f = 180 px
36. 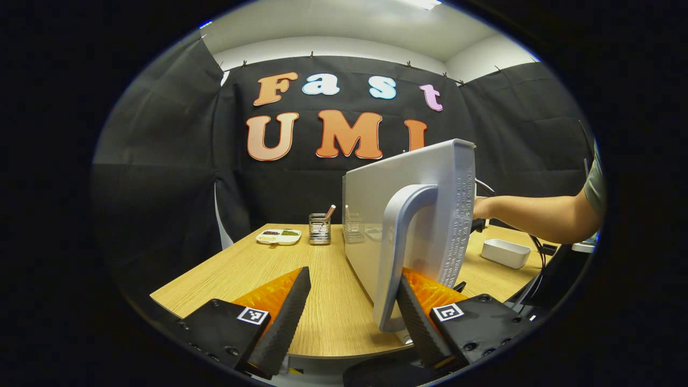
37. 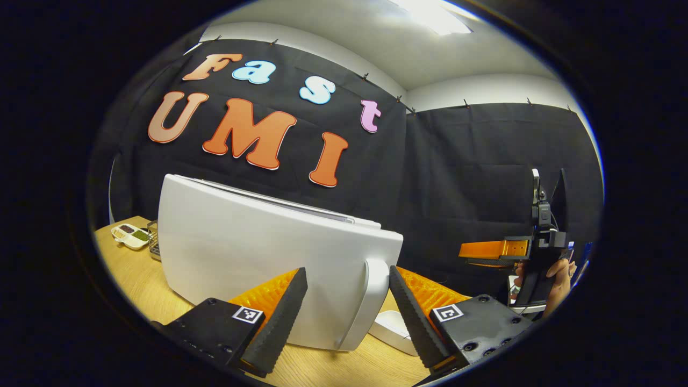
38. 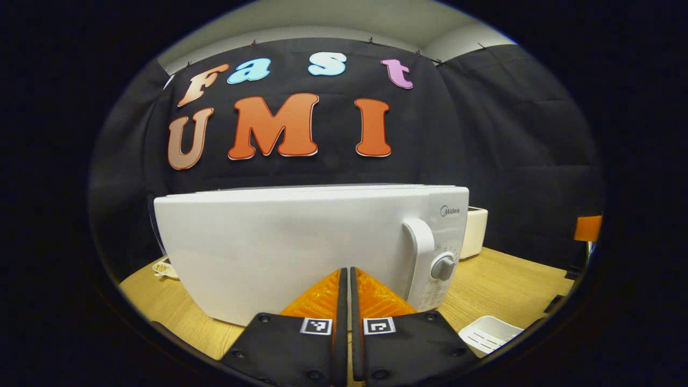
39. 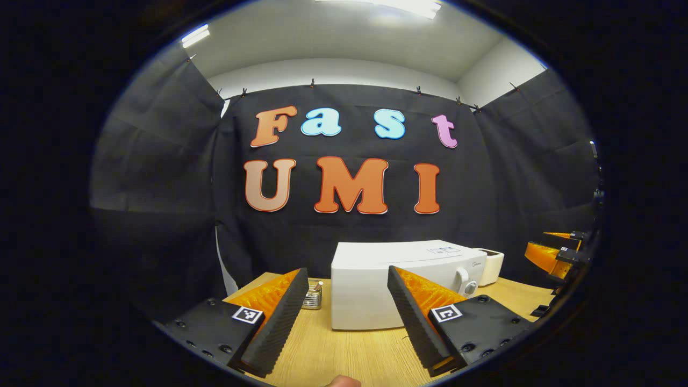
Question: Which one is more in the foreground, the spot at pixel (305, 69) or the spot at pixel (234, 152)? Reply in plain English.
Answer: Of the spot at pixel (305, 69) and the spot at pixel (234, 152), the shallower in depth is the spot at pixel (234, 152).

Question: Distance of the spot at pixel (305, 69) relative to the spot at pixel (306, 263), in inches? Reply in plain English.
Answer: The distance separating the spot at pixel (306, 263) and the spot at pixel (305, 69) is roughly 80.0 inches.

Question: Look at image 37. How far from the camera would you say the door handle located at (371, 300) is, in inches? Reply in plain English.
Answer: From where the picture was taken, the door handle located at (371, 300) is about 4.7 inches away.

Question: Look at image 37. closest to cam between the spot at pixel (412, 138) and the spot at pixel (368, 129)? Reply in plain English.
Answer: Between the spot at pixel (368, 129) and the spot at pixel (412, 138), the nearer to the camera turns out to be the spot at pixel (368, 129).

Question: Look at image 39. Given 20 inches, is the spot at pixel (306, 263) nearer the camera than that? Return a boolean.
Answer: false

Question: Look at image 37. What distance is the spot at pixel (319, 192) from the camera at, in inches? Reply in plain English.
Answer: The depth at the spot at pixel (319, 192) is 34.3 inches.

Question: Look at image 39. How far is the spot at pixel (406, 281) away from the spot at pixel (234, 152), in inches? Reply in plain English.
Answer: Going straight from the spot at pixel (406, 281) to the spot at pixel (234, 152) covers 44.4 inches.

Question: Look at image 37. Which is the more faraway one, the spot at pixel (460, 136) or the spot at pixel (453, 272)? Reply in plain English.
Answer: Measured from the camera, the farther of the spot at pixel (460, 136) and the spot at pixel (453, 272) is the spot at pixel (460, 136).

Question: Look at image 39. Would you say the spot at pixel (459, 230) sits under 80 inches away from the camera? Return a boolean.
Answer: true

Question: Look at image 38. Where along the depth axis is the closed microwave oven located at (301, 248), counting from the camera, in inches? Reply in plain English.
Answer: The depth of the closed microwave oven located at (301, 248) is 6.0 inches.

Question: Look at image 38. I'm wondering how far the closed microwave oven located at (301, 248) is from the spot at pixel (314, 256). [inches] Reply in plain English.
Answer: As the crow flies, the spot at pixel (314, 256) to the closed microwave oven located at (301, 248) is 0.6 inches.

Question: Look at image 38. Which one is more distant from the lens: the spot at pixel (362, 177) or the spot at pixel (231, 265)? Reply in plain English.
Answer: Of the spot at pixel (362, 177) and the spot at pixel (231, 265), the one sitting further away is the spot at pixel (362, 177).

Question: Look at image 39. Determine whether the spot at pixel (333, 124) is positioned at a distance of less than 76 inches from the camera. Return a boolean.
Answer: true

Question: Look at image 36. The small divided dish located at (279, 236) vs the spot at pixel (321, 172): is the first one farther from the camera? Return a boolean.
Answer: false

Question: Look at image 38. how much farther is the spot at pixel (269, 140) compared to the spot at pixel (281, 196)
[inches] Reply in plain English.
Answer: Along the depth axis, the spot at pixel (269, 140) lies beyond the spot at pixel (281, 196) by 18.6 inches.

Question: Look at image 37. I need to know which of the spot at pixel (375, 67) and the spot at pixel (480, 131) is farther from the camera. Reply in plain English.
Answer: Between the spot at pixel (375, 67) and the spot at pixel (480, 131), the greater distance from the camera belongs to the spot at pixel (375, 67).

